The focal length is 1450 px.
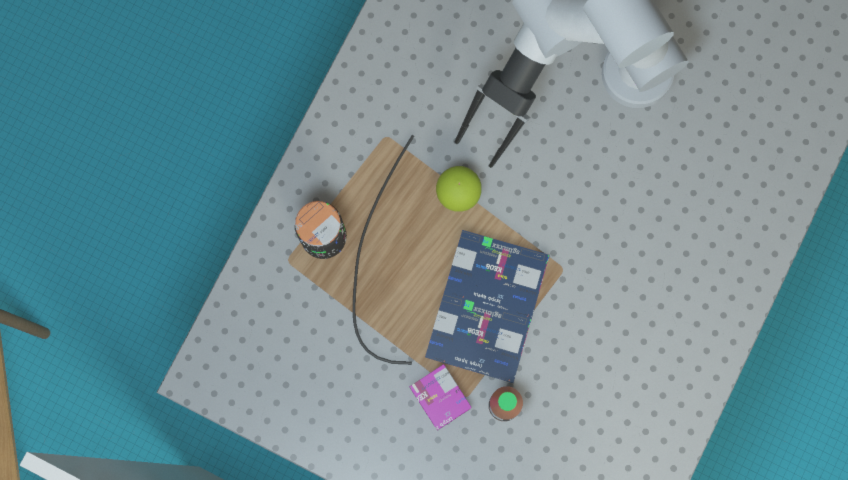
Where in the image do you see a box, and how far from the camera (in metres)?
(440, 397), 2.471 metres

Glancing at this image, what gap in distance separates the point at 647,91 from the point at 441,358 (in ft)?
1.948

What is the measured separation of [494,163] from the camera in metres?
2.463

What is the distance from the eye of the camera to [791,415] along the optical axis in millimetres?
3384

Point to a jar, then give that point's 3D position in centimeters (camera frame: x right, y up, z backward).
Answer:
(320, 230), at (-17.2, 1.6, -241.3)

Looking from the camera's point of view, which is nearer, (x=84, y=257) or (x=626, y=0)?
(x=626, y=0)

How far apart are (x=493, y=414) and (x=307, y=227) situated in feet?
1.455

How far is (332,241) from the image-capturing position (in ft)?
7.963

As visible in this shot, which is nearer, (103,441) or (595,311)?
(595,311)

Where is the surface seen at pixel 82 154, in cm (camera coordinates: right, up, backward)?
(-82.6, 20.7, -350.5)

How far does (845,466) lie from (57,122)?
6.698 ft

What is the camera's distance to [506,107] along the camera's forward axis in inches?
94.52

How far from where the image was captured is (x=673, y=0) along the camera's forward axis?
103.13 inches

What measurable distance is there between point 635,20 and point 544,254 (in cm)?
54.3

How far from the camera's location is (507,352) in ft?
8.205

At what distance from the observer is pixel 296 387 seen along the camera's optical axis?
2509 millimetres

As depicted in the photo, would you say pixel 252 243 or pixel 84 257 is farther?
pixel 84 257

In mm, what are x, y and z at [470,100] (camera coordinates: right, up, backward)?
(83, 249, -2592)

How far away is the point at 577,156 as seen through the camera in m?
2.573
